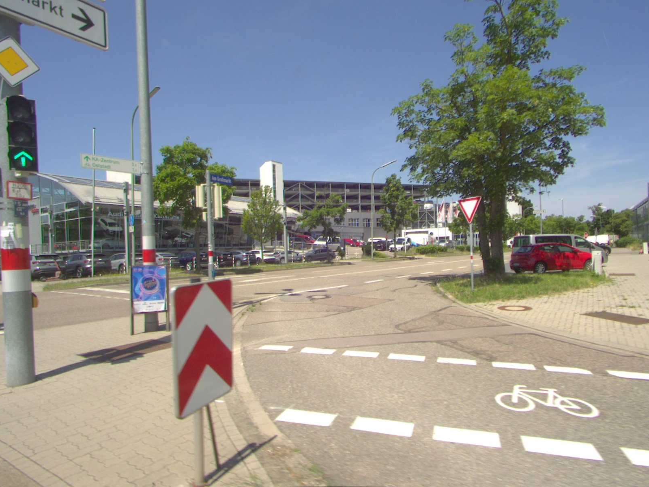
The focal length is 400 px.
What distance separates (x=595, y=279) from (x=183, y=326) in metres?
14.3

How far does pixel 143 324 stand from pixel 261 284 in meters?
9.99

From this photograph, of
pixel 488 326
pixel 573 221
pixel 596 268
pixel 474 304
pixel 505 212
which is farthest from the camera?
pixel 573 221

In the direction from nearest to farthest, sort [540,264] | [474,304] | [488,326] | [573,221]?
[488,326] < [474,304] < [540,264] < [573,221]

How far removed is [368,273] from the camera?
78.4ft

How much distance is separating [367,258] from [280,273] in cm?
1695

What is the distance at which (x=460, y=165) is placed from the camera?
15274 mm

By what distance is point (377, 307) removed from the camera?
10.4 metres

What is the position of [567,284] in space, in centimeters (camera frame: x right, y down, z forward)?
(780, 128, 1259)

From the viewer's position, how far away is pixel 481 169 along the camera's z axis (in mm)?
13030

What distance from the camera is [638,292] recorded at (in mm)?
11096

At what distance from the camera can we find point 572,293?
11512 millimetres

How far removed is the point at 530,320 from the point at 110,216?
142ft

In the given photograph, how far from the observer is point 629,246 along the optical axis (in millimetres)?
58787

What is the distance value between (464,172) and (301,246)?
39.7 metres

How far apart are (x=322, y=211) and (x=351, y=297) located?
19.9 metres

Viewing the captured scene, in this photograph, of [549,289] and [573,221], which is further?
[573,221]

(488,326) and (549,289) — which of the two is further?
(549,289)

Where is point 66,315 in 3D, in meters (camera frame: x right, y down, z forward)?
(-6.56, 1.76, 10.28)

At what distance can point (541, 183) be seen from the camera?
14486mm

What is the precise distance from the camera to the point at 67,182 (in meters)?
43.4

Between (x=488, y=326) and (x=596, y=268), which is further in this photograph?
(x=596, y=268)

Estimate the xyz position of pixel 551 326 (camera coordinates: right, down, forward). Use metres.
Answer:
(4.48, 1.57, 7.70)
